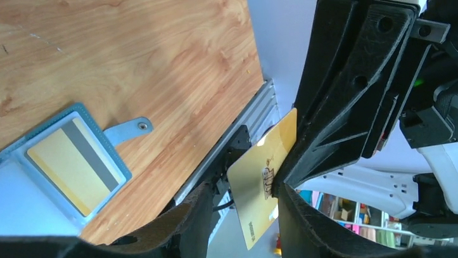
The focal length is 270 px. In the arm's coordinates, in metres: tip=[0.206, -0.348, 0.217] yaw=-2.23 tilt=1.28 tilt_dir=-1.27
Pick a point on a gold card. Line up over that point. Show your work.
Gold card: at (251, 172)
Where the gripper would land: (245, 186)
Gap right in the picture ≈ -0.009 m, after correcting for the viewing angle (in raw pixels, the point is right of the landing spot)
Gap up in the picture ≈ 0.008 m
Picture right, in the arm's axes = (cos(yaw), sin(yaw)) = (cos(-2.23), sin(-2.23)) = (-0.612, -0.790)
Picture up, in the arm's axes = (-sin(yaw), cos(yaw)) = (0.790, -0.612)
Move = gap right × picture right + gap up × picture up = -0.009 × (-0.612, -0.790) + 0.008 × (0.790, -0.612) = (0.012, 0.002) m
New position = tip + move = (0.206, -0.348) + (0.012, 0.002) = (0.218, -0.346) m
Length of the move = √(0.012² + 0.002²) = 0.012 m
Already lined up (within 0.02 m)? 0.012 < 0.02, so yes
